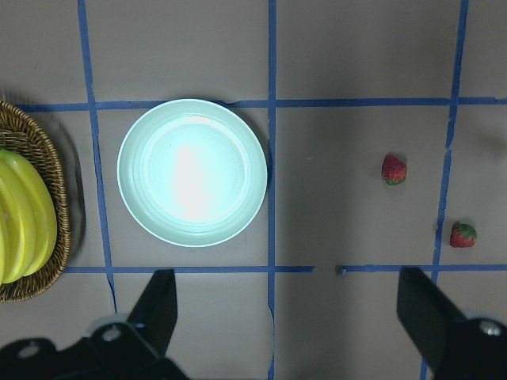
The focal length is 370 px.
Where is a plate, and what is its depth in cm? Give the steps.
Location: (192, 173)
Edge pixels: (117, 172), (266, 172)
Size in the image = 266 − 117 = 149 px
Physical size ≈ 19.5 cm
Distance from the camera = focal length × physical size / size in the image = 370 × 19.5 / 149 = 48.4 cm
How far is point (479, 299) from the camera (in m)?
0.549
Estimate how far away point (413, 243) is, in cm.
52.8
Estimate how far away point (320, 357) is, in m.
0.571
